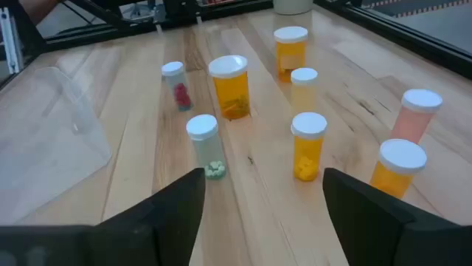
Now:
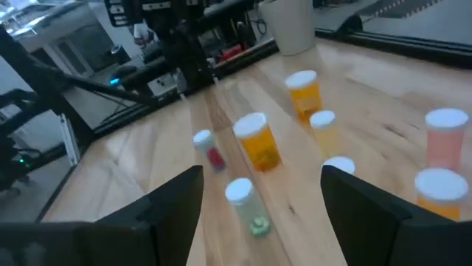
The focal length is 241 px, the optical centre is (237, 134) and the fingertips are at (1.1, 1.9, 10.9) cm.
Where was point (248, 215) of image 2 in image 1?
[205, 155]
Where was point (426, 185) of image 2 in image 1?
[390, 153]
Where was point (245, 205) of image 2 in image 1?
[205, 142]
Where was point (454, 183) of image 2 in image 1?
[417, 154]
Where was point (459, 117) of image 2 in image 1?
[435, 100]
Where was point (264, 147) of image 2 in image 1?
[236, 95]
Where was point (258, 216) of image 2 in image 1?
[215, 160]
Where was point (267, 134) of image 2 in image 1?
[243, 80]
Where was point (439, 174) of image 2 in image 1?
[404, 144]
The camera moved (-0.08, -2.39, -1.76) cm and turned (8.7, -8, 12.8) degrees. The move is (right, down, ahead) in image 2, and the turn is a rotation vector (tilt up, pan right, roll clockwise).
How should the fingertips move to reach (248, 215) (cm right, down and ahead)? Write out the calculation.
Match in image 1: (205, 155)
Lens distortion: small
Corrected for the turn = (205, 155) rotated by (-8.7, 8, -12.8) degrees = (248, 195)
Parallax in y = 195 - 215 = -20 px
Pixels from centre = 195 - 134 = 61 px
Depth = (focal length · move down - pixels from centre · move ahead) / parallax = (241 · (-2.39) - 61 · (-1.76)) / (-20) = (-575.99 - (-107.36)) / (-20) = -468.63 / (-20) = 23.4 cm
Right of the camera = (x - centre x) · depth / focal length = (248 - 237) · 23.4 / 241 = 1.1 cm
Down from the camera = (y - centre y) · depth / focal length = (215 - 134) · 23.4 / 241 = 7.9 cm
Offset = (right, down, depth) - fingertips = (1.1, 7.9, 23.4) - (1.1, 1.9, 10.9) = (0.0, 6.0, 12.5) cm
Between the fingers? no
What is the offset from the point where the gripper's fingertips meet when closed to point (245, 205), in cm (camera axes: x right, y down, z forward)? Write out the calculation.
Match in image 1: (205, 142)
Lens distortion: small
Corrected for the turn = (205, 142) rotated by (-8.7, 8, -12.8) degrees = (245, 182)
Parallax in y = 182 - 205 = -23 px
Pixels from centre = 182 - 134 = 48 px
Depth = (focal length · move down - pixels from centre · move ahead) / parallax = (241 · (-2.39) - 48 · (-1.76)) / (-23) = (-575.99 - (-84.48)) / (-23) = -491.51 / (-23) = 21.4 cm
Right of the camera = (x - centre x) · depth / focal length = (245 - 237) · 21.4 / 241 = 0.7 cm
Down from the camera = (y - centre y) · depth / focal length = (205 - 134) · 21.4 / 241 = 6.3 cm
Offset = (right, down, depth) - fingertips = (0.7, 6.3, 21.4) - (1.1, 1.9, 10.9) = (-0.4, 4.4, 10.5) cm
Between the fingers? no
